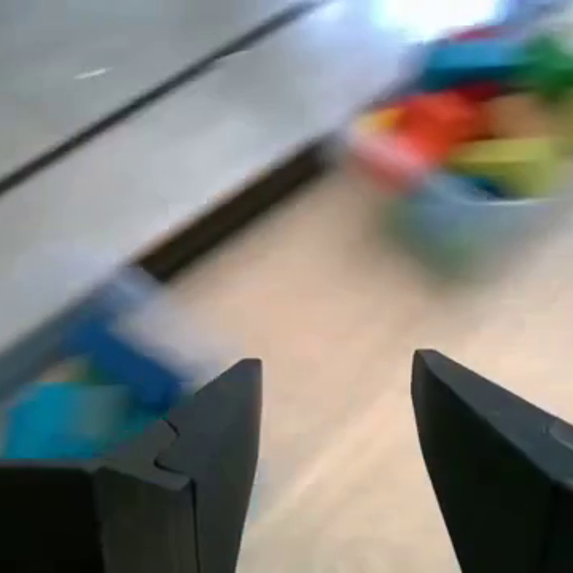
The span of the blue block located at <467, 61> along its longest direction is sixty-three millimetres.
